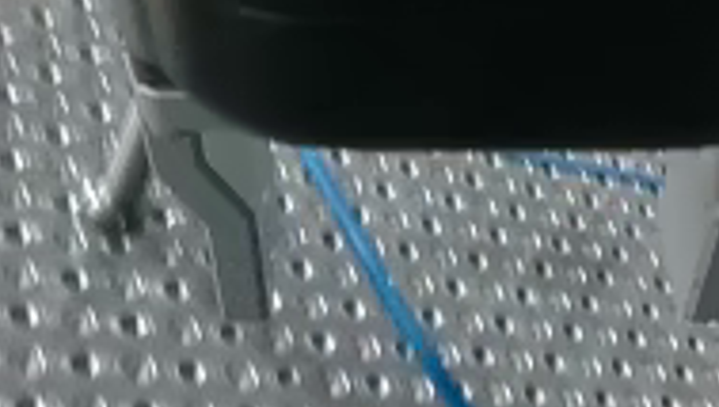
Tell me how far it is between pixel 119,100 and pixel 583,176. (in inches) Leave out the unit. 7.6
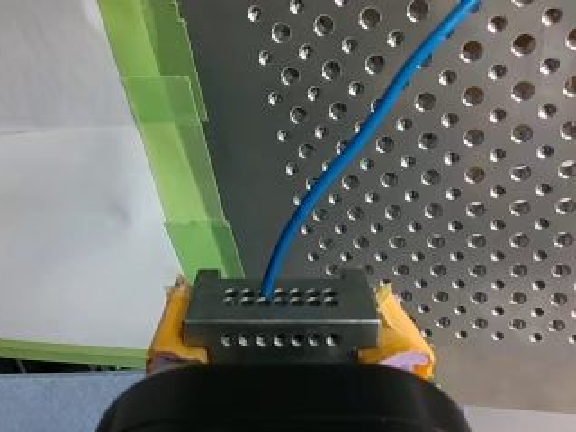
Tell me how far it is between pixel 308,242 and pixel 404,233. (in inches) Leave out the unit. 2.2
